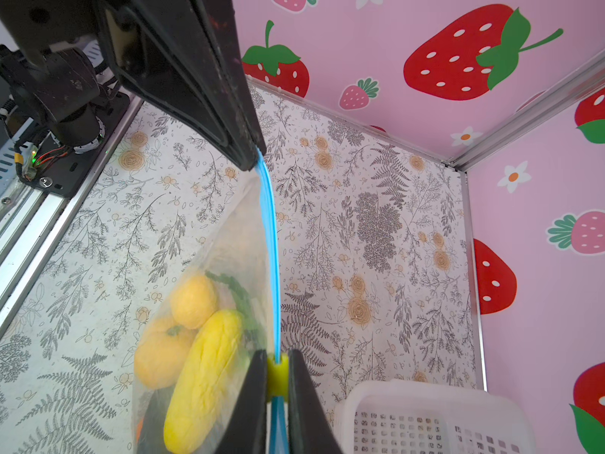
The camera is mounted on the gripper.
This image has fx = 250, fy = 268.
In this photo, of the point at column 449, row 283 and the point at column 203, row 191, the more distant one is the point at column 449, row 283.
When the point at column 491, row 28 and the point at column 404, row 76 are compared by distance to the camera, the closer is the point at column 491, row 28.
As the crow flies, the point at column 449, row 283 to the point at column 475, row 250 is 0.13 meters.
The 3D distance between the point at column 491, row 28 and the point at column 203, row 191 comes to 0.55 meters.
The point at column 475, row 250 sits 0.61 meters from the camera.
